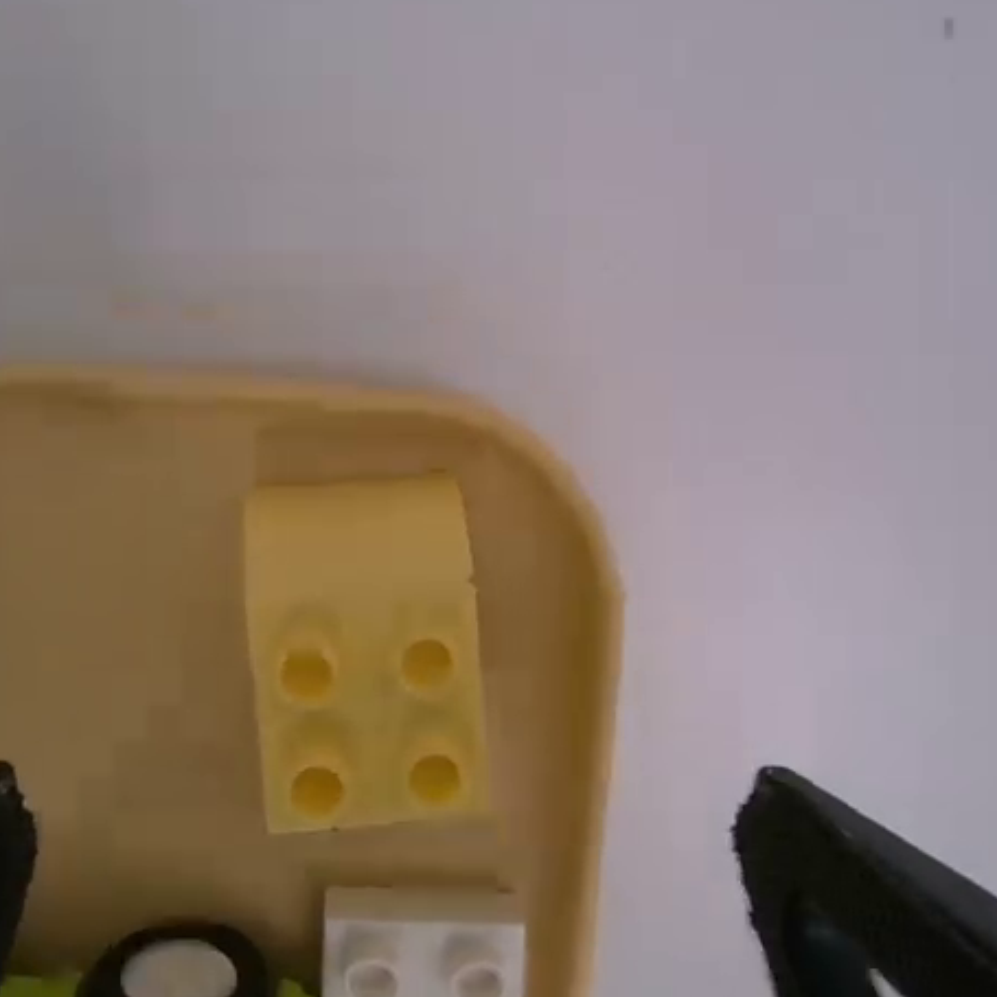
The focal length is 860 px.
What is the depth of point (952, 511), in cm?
14.1
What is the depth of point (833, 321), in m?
0.138
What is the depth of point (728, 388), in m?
0.139
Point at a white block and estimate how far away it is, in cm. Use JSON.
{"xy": [423, 958], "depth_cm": 13.4}
